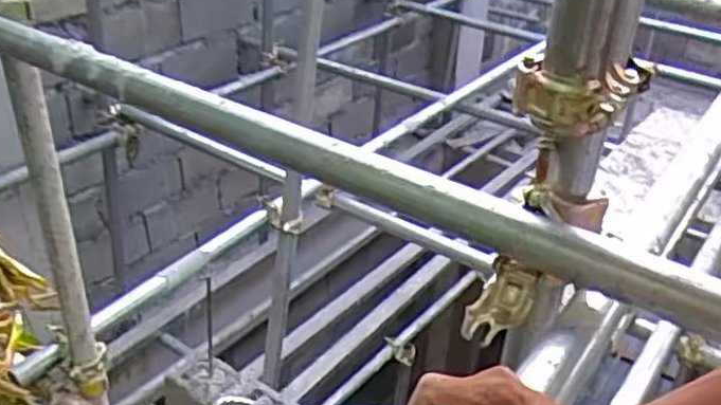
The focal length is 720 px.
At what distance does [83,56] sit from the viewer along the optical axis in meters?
0.847

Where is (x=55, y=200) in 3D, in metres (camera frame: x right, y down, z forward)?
(-0.495, -0.004, 1.196)

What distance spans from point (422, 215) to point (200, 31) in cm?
208.7

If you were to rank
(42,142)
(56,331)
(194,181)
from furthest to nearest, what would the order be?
(194,181)
(56,331)
(42,142)

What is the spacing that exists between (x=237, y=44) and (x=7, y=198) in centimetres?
99.6

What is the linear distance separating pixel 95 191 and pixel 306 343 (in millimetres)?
974

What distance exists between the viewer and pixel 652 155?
2204 mm

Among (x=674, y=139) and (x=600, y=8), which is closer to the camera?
(x=600, y=8)

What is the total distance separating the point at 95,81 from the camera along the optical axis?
84.9 centimetres

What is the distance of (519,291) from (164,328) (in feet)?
7.959

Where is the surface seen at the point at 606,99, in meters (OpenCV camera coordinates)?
(0.180, -0.075, 0.519)

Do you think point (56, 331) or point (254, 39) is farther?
point (254, 39)

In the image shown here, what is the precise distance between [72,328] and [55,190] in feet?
1.055

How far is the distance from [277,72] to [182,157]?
0.467m

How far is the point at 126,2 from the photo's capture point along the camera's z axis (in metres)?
2.272

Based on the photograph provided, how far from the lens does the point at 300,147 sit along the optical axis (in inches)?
27.91

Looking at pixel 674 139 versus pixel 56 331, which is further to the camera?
pixel 674 139

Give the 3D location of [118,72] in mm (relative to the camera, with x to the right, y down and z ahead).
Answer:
(-276, -149, 832)

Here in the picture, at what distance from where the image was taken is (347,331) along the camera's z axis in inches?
114.43

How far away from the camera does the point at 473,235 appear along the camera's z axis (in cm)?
63.7

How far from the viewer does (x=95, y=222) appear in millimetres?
2641

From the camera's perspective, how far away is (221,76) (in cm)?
273.3

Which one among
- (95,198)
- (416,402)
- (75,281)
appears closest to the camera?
(416,402)
